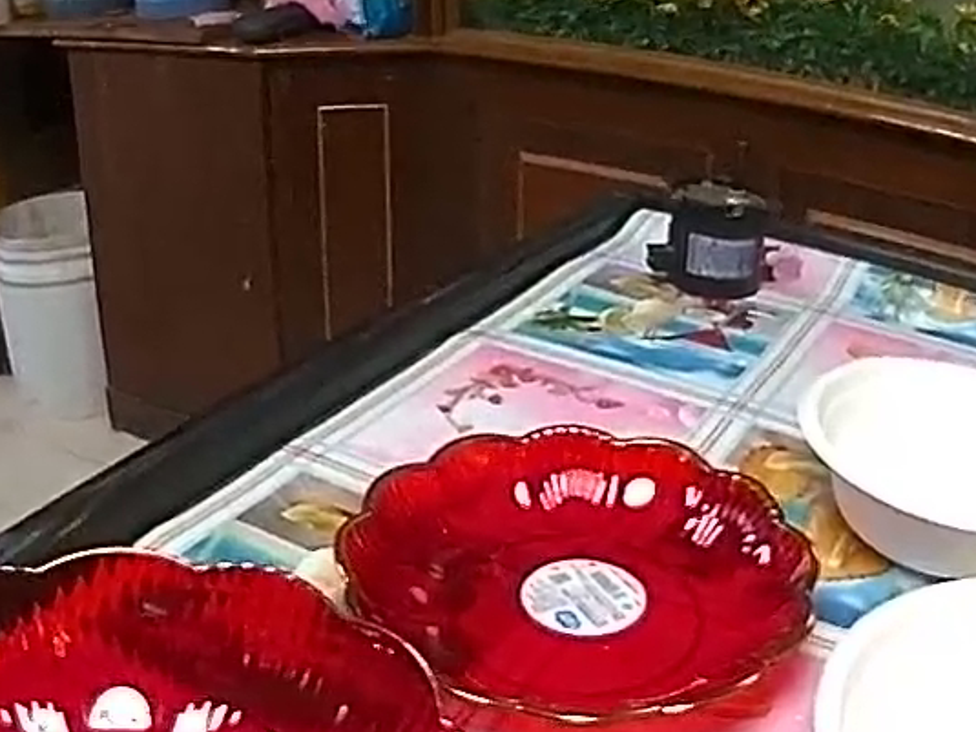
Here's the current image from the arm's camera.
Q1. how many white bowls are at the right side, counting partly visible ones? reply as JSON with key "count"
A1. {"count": 2}

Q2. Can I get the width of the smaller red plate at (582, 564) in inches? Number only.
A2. 6.3

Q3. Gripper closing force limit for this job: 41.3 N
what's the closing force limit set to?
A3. The gripper closing force limit is 41.3 N.

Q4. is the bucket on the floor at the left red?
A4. No, the bucket on the floor is white.

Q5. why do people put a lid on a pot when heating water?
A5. A lid keeps heat and steam in, so the water boils faster.

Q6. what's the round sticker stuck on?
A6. The round sticker is on the inside of a red scalloped dish.

